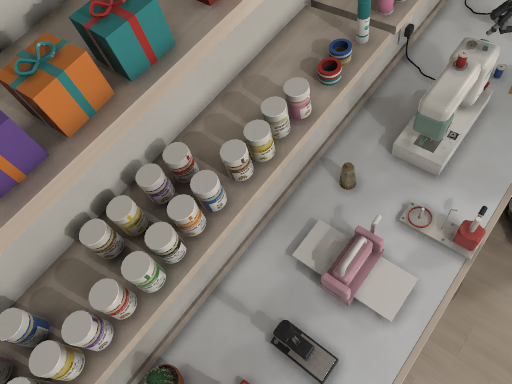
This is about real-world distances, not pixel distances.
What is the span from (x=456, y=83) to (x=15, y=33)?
113.6 centimetres

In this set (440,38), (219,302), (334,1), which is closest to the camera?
(334,1)

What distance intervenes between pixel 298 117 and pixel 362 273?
615mm

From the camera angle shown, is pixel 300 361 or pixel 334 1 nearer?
pixel 334 1

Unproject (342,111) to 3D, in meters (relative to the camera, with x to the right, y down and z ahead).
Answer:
(0.311, -0.289, 1.444)

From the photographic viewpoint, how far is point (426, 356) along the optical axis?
183.6 centimetres

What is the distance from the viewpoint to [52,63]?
1.192ft

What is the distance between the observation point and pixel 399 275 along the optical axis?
1.16 metres

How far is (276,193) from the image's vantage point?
133.6 cm

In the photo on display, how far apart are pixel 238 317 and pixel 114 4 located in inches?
39.95

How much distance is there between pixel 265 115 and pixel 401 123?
0.93 meters

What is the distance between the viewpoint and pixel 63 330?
573 mm

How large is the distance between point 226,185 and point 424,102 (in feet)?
2.48

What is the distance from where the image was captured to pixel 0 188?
1.188ft

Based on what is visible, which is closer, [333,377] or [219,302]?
[333,377]

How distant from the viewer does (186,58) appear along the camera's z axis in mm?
424

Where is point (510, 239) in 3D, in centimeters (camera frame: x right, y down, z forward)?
(128.5, 24.0, 202.7)

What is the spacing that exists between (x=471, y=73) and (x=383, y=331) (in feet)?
2.63

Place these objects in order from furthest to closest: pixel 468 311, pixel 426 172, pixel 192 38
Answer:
1. pixel 468 311
2. pixel 426 172
3. pixel 192 38

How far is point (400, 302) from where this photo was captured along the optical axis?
3.694 feet

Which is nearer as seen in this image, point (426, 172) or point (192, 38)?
point (192, 38)

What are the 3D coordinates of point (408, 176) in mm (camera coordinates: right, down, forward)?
(517, -52, 1360)

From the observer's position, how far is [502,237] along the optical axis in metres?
2.04
